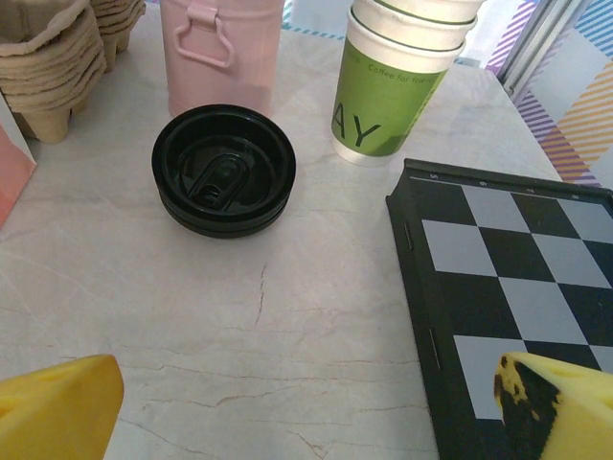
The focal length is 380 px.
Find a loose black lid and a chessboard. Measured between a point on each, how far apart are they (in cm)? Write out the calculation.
Loose black lid: pixel (223, 171), depth ~ 25.6 cm
Chessboard: pixel (517, 278), depth ~ 22.5 cm
Difference in the image plane ~ 19.6 cm
Depth difference = 25.6 - 22.5 = 3.1 cm
Total distance = sqrt(difference in the image plane**2 + depth difference**2) = sqrt(19.6**2 + 3.1**2) = 19.8 cm
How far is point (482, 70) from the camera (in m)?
0.52
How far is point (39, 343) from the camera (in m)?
0.19
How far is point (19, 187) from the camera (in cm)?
24.4
